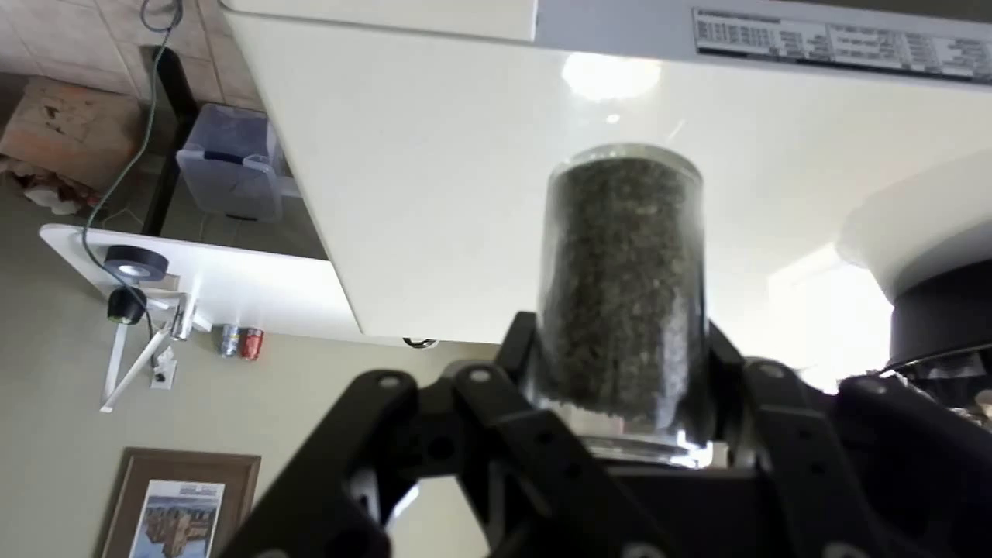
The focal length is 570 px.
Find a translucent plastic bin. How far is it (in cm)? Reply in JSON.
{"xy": [229, 160], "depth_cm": 215.6}
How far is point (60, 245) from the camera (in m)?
1.700
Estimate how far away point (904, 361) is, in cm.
33.9
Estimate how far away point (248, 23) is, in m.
0.185
